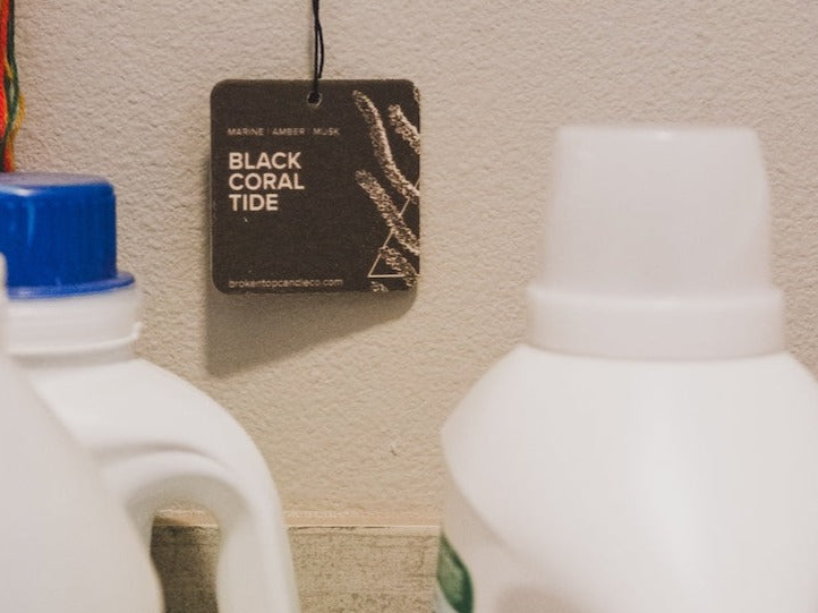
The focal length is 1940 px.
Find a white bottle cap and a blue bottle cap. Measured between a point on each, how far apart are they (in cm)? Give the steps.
White bottle cap: pixel (657, 247), depth: about 51.7 cm
Blue bottle cap: pixel (30, 229), depth: about 54.0 cm
Gap in the image plane: about 17.0 cm
Depth gap = 54.0 - 51.7 = 2.3 cm
Total distance = sqrt(gap in the image plane^2 + depth gap^2) = sqrt(17.0^2 + 2.3^2) = 17.2 cm
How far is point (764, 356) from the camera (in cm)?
52.2
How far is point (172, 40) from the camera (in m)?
0.64
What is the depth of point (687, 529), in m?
0.49
